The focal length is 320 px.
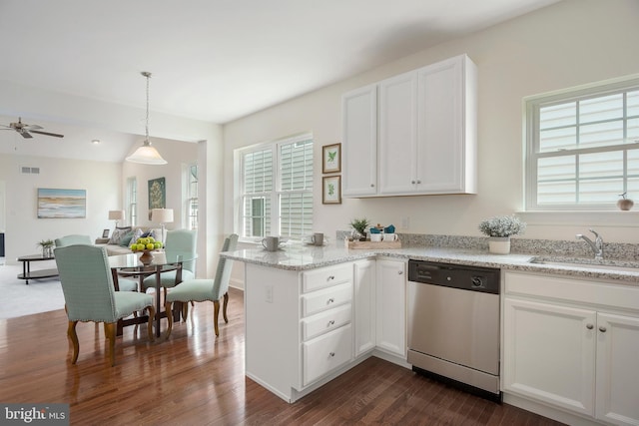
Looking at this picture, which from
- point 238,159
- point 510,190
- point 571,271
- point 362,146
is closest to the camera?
point 571,271

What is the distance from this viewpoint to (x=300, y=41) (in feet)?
9.46

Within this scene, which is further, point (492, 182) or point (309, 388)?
point (492, 182)

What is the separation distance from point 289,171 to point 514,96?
2.80m

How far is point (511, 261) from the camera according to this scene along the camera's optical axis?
6.79 ft

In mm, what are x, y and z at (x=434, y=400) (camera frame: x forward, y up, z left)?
(2146, -1250, -768)

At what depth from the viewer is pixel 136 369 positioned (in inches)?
101

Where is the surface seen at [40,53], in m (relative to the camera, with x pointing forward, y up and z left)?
(3.06, 1.52, 2.65)

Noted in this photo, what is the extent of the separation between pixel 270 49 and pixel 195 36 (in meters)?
0.66

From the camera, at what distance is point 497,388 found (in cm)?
207

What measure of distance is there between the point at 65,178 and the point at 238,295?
701 cm

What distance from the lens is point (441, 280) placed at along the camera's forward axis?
90.0 inches

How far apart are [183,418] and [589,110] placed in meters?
3.43

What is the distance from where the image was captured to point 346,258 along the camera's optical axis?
2.38 meters

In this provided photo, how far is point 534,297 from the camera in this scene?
6.34ft

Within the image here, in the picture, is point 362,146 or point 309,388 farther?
point 362,146

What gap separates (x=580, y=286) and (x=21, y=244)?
1069 cm

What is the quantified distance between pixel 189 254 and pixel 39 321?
1.87 m

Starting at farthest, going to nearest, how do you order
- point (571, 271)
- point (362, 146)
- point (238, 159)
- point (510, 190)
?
point (238, 159) → point (362, 146) → point (510, 190) → point (571, 271)

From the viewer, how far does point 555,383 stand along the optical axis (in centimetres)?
188

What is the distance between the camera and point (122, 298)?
283 cm

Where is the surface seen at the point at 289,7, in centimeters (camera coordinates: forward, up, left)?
(241, 154, 23)

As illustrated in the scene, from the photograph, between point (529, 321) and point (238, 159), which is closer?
point (529, 321)
